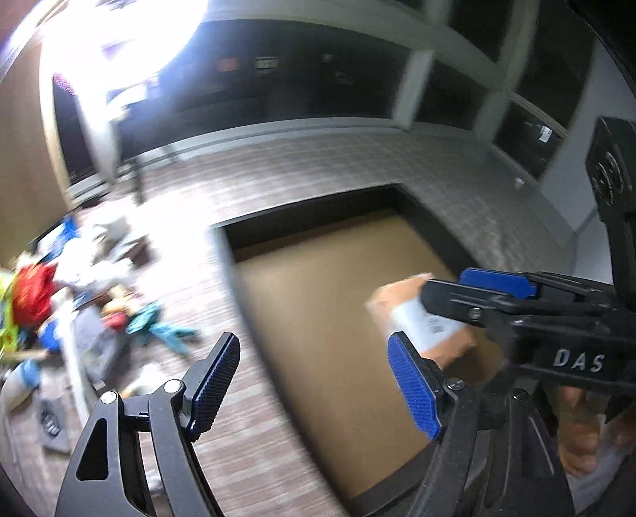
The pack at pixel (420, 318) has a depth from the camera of 23.0 cm.
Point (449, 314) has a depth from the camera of 10.8 cm.
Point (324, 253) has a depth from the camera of 32.6 cm.
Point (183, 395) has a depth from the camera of 6.5 cm.
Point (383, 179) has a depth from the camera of 47.3 cm.
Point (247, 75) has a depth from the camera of 41.0 cm.
